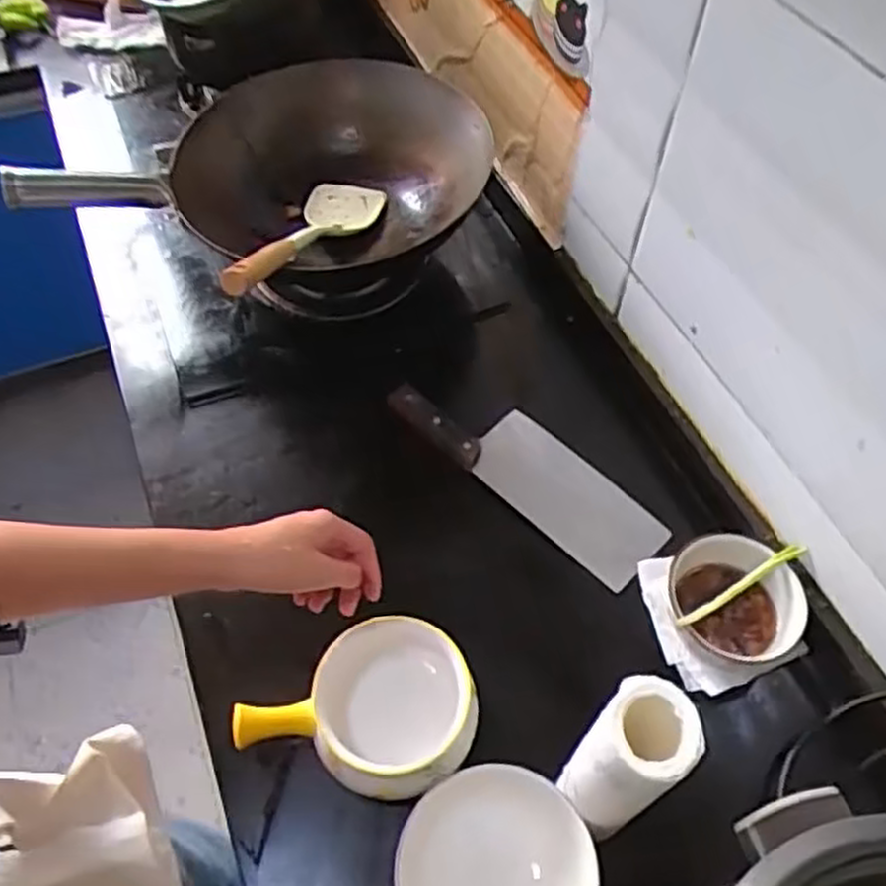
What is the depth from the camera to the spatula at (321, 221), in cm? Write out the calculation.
Edges: (219, 282), (385, 192)
Real span across the view ≈ 19.9 cm
Span in the image = √((385 - 219)² + (282 - 192)²) = 189 px
Focal length ≈ 780 px
Distance = focal length × real span / span in the image = 780 × 19.9 / 189 = 82.1 cm
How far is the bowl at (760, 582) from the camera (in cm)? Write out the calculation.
Edges: (669, 598), (807, 598)
Real span across the view ≈ 12.3 cm
Span in the image = 807 - 669 = 138 px
Distance = focal length × real span / span in the image = 780 × 12.3 / 138 = 69.5 cm
